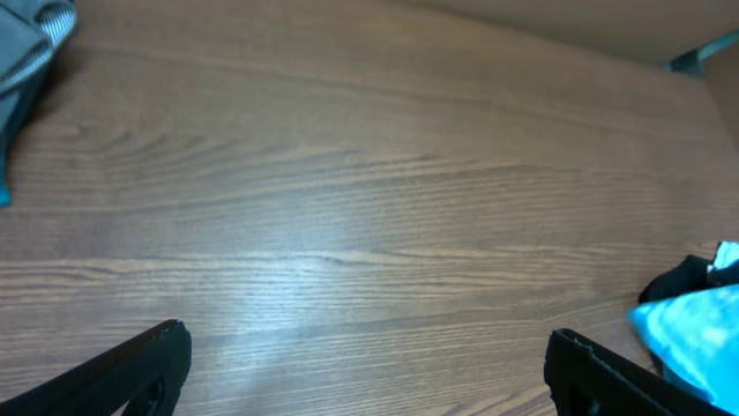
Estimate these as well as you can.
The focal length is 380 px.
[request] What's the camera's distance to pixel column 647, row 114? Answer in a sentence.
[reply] The camera is 70.5 centimetres from pixel column 647, row 114.
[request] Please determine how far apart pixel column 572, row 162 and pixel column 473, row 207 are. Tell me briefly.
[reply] Roughly 21.9 centimetres.
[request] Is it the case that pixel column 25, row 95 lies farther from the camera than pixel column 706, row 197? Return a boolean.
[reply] false
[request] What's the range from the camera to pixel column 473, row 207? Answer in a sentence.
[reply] It's roughly 47.5 centimetres from the lens.
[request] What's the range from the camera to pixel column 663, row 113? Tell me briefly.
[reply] 72.9 centimetres or so.
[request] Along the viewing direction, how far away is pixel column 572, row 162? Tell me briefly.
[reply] Estimated at 57.7 centimetres.
